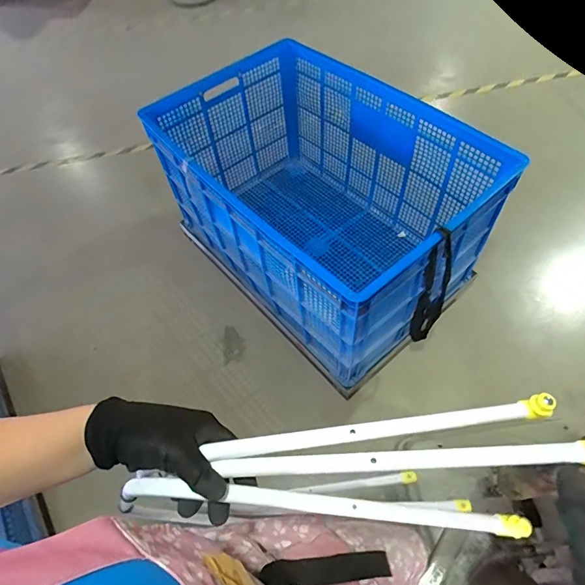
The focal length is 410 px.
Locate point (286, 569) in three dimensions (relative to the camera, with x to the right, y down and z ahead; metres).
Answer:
(-0.007, 0.307, 0.449)

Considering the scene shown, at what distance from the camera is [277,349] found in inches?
60.46

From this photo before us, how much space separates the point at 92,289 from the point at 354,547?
173.2 centimetres

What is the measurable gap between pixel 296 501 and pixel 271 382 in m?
1.16

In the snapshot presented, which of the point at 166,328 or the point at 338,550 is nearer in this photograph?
the point at 338,550

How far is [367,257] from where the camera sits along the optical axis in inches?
68.89

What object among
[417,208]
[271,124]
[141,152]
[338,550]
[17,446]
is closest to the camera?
[17,446]

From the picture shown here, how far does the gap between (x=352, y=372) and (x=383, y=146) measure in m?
0.89

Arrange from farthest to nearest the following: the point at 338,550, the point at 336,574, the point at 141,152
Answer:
the point at 141,152 > the point at 338,550 > the point at 336,574

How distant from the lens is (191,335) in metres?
1.68

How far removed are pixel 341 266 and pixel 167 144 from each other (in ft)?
2.78

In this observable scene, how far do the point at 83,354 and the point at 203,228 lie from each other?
2.369 feet

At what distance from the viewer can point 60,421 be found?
357mm

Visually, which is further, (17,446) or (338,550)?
(338,550)

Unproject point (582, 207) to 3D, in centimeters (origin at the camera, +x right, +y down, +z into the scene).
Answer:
(131.8, -38.6, 184.0)

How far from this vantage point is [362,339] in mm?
1110

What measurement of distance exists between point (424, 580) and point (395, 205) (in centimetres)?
126.5

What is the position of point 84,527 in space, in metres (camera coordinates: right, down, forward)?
(-0.115, 0.130, 0.223)

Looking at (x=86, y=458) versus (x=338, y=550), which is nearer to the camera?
(x=86, y=458)

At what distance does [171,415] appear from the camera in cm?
38.5

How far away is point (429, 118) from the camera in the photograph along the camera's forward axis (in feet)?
4.33

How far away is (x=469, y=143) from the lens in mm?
1275

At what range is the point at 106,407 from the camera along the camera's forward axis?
0.37 m
